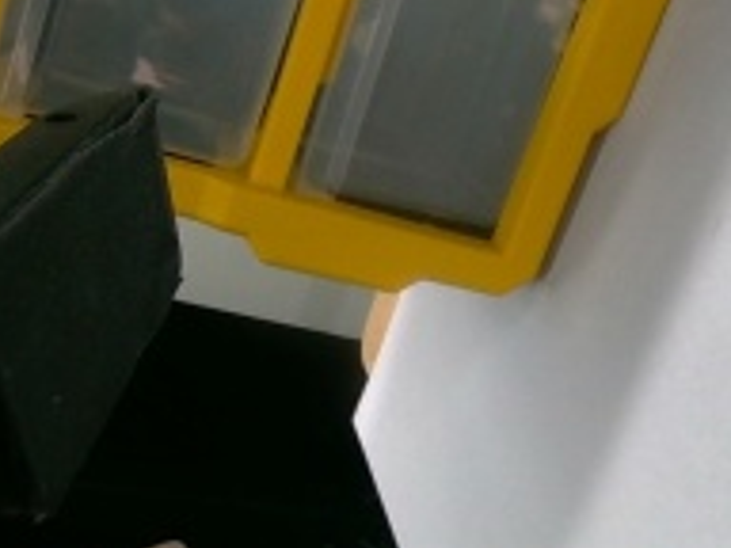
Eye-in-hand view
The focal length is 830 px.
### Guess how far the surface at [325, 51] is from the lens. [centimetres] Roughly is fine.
27

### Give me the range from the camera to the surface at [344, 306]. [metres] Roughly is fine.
1.28

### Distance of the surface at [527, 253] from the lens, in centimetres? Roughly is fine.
30

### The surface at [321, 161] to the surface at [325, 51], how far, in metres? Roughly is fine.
0.04

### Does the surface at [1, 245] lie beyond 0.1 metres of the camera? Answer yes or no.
no

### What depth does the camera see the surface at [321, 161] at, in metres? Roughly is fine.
0.28

